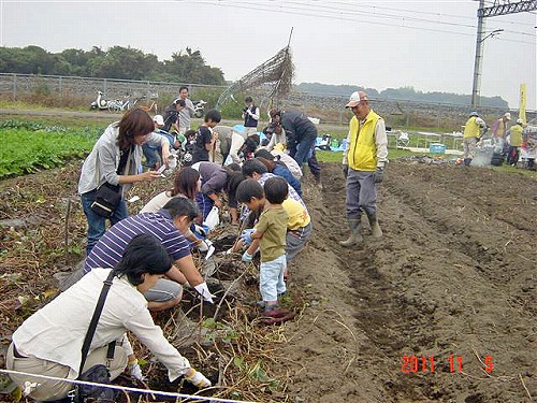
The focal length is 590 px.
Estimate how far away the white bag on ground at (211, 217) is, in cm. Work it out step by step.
Edges: (218, 207), (206, 226)
Real size ≈ 25.0 cm
Size in pixels = √((218 - 206)² + (226 - 207)²) = 22 px
Distance from the camera = focal length · real size / size in pixels = 590 · 25.0 / 22 = 670.5 cm
